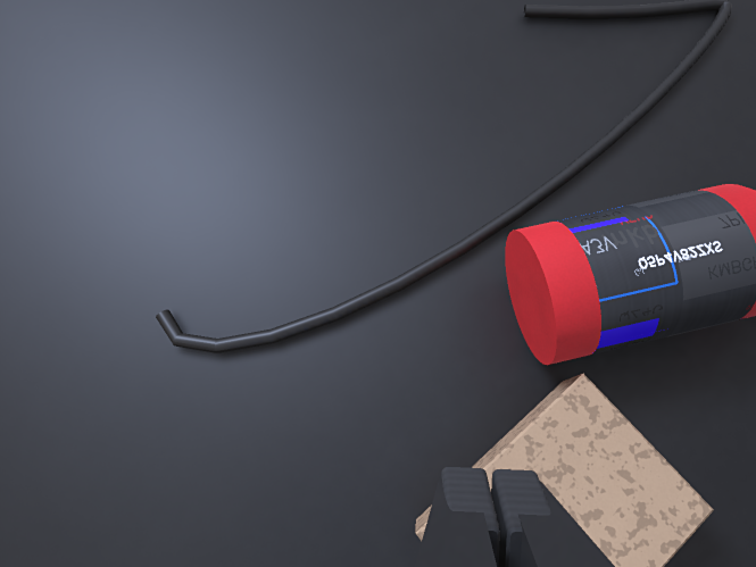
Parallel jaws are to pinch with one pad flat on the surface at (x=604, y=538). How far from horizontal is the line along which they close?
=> 90 degrees
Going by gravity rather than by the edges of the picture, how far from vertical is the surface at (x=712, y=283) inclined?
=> 57 degrees
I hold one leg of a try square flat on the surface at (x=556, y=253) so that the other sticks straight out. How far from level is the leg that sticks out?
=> 75 degrees
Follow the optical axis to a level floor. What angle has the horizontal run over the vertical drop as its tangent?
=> 18 degrees
